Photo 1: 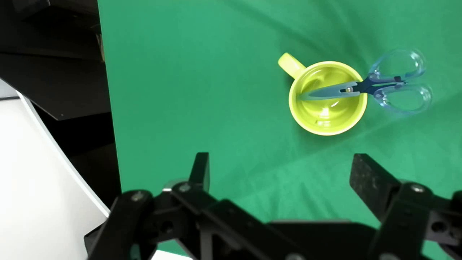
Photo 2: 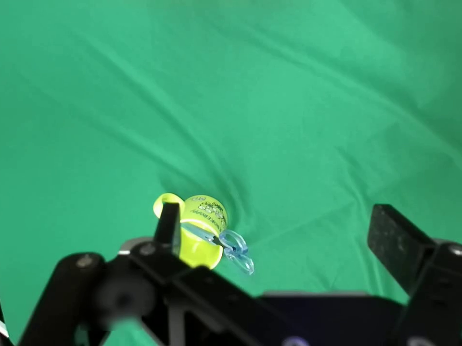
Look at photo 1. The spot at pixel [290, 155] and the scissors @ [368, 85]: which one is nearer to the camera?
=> The scissors @ [368, 85]
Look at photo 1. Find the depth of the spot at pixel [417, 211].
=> 9.2cm
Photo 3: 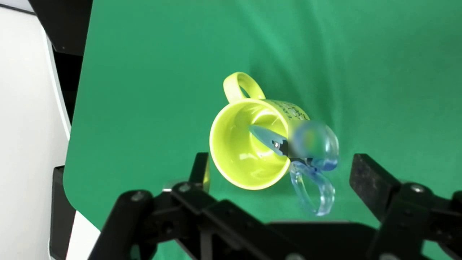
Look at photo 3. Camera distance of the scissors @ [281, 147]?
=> 22.9cm
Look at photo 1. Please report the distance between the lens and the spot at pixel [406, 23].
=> 34.2cm
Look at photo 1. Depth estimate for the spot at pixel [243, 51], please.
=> 42.2cm
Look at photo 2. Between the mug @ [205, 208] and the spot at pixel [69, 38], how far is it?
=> 32.2cm
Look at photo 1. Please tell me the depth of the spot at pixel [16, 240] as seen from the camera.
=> 89.4cm
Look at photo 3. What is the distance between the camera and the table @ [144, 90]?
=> 43.4cm
